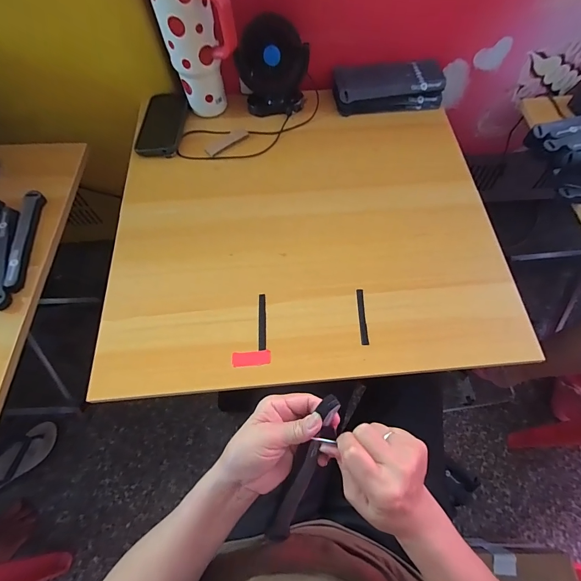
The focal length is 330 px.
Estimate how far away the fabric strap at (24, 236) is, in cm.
55.7
